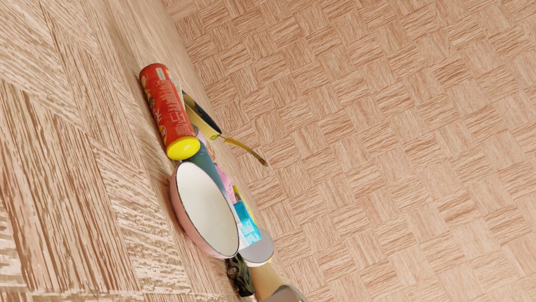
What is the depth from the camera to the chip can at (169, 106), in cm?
101.4
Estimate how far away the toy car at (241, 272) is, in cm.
106.5
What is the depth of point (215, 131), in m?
1.31
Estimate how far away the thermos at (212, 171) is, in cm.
102.3
